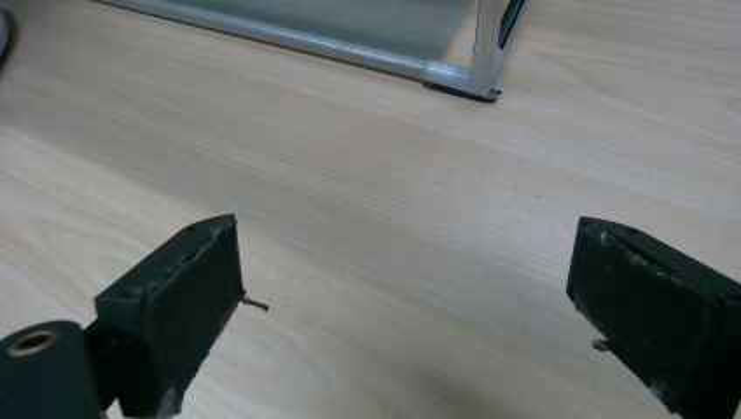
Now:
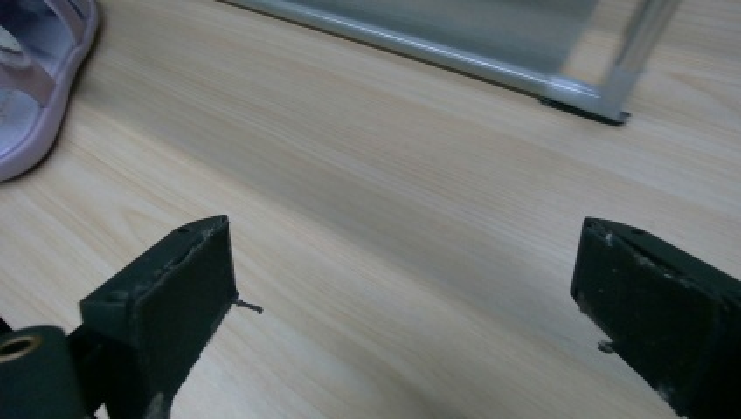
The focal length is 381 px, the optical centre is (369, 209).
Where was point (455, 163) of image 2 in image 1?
[346, 148]
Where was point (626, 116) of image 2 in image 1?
[497, 93]
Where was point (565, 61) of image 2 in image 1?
[447, 47]
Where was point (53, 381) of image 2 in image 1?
on the gripper
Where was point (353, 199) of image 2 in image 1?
[254, 190]
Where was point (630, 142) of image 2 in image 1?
[500, 116]
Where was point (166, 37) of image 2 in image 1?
[75, 49]
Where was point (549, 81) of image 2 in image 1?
[428, 66]
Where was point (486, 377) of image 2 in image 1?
[368, 336]
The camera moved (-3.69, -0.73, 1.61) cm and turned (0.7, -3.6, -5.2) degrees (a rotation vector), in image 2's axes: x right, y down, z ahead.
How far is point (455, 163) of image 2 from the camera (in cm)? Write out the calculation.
Match in image 1: (346, 148)
Lens distortion: small
Without the rotation = (346, 148) rotated by (-0.7, 3.6, 5.2) degrees = (375, 152)
Parallax in x = 375 − 455 = -80 px
Pixels from centre = 375 − 369 = 6 px
Depth = (focal length × move right − pixels from centre × move ahead) / parallax = (381 × (-3.69) − 6 × 1.61) / (-80) = (-1405.89 − 9.66) / (-80) = -1415.55 / (-80) = 17.7 cm
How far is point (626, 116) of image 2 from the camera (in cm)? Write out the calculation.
Match in image 1: (497, 93)
Lens distortion: small
Without the rotation = (497, 93) rotated by (-0.7, 3.6, 5.2) degrees = (534, 109)
Parallax in x = 534 − 626 = -92 px
Pixels from centre = 534 − 369 = 165 px
Depth = (focal length × move right − pixels from centre × move ahead) / parallax = (381 × (-3.69) − 165 × 1.61) / (-92) = (-1405.89 − 265.65) / (-92) = -1671.54 / (-92) = 18.2 cm
